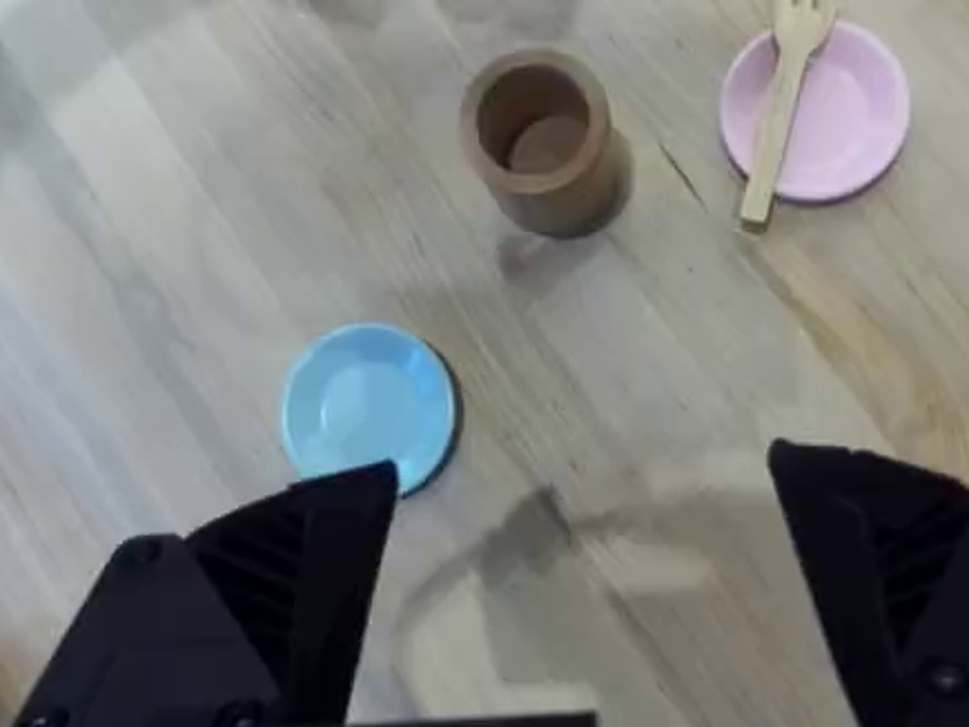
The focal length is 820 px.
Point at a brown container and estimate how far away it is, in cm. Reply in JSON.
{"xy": [546, 148], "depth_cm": 36.5}
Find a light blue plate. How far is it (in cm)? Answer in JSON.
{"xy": [368, 404], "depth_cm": 36.5}
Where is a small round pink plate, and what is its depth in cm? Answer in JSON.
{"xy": [852, 112], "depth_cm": 34.9}
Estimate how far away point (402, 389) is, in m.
0.363
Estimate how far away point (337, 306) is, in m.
0.374
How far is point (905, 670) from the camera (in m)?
0.113
